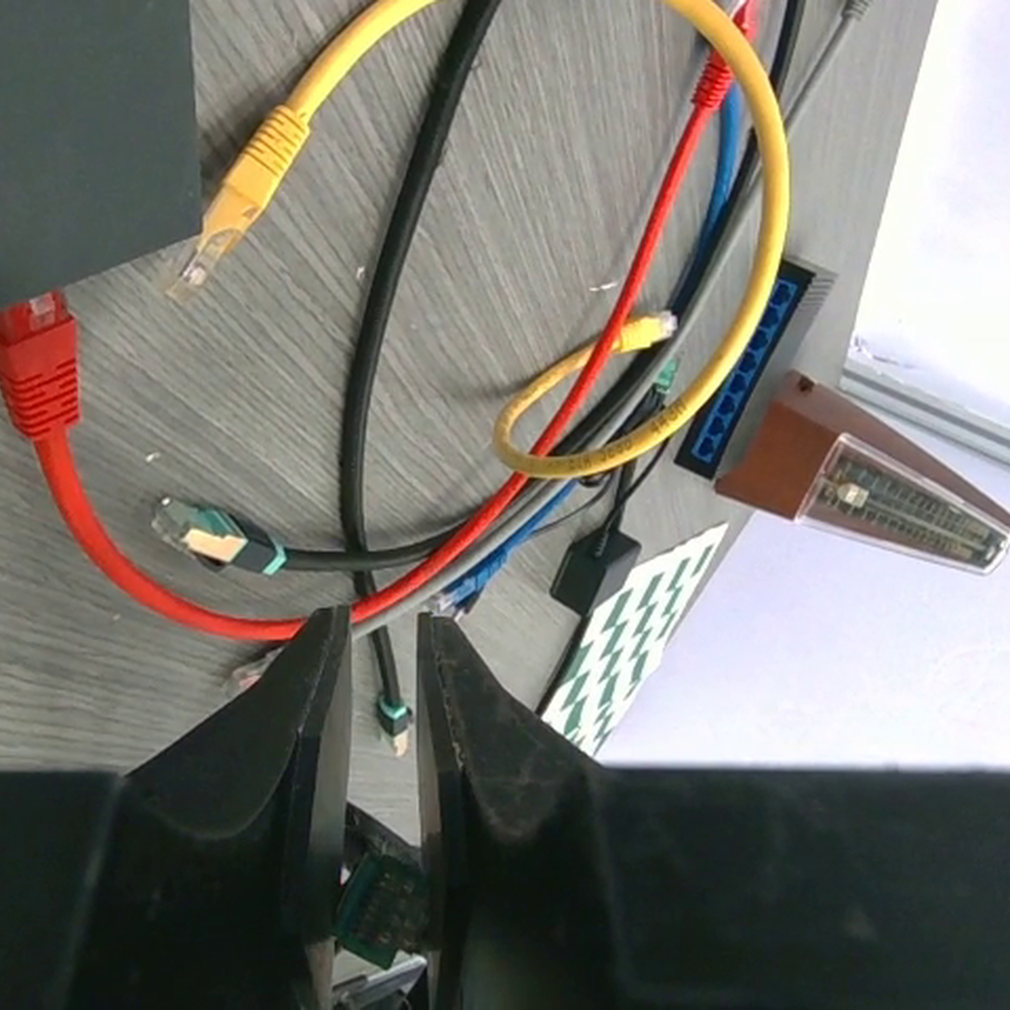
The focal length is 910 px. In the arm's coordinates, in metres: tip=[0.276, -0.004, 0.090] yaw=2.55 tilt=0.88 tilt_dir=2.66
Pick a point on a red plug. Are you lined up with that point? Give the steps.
Red plug: pixel (30, 331)
Going straight down, the gripper lands at: (73, 415)
Error right in the image ~ -0.011 m
Error up in the image ~ 0.032 m
Image right, in the arm's axes = (cos(yaw), sin(yaw)) = (cos(2.55), sin(2.55)) = (-0.830, 0.558)
Image up, in the arm's axes = (-sin(yaw), cos(yaw)) = (-0.558, -0.830)
Move = error right * image right + error up * image up = -0.011 * (-0.830, 0.558) + 0.032 * (-0.558, -0.830) = (-0.009, -0.033) m
New position = tip + move = (0.276, -0.004) + (-0.009, -0.033) = (0.267, -0.037) m
Length of the move = sqrt((-0.009)**2 + (-0.033)**2) = 0.034 m
Lined up (within 0.02 m)? 0.034 >= 0.02, so no
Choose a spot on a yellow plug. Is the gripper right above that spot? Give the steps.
Yellow plug: pixel (266, 158)
Going straight down, the gripper lands at: (73, 415)
Error right in the image ~ 0.047 m
Error up in the image ~ 0.041 m
Image right, in the arm's axes = (cos(yaw), sin(yaw)) = (cos(2.55), sin(2.55)) = (-0.830, 0.558)
Image up, in the arm's axes = (-sin(yaw), cos(yaw)) = (-0.558, -0.830)
Move = error right * image right + error up * image up = 0.047 * (-0.830, 0.558) + 0.041 * (-0.558, -0.830) = (-0.062, -0.008) m
New position = tip + move = (0.276, -0.004) + (-0.062, -0.008) = (0.214, -0.012) m
Length of the move = sqrt((-0.062)**2 + (-0.008)**2) = 0.063 m
Lined up (within 0.02 m)? 0.063 >= 0.02, so no
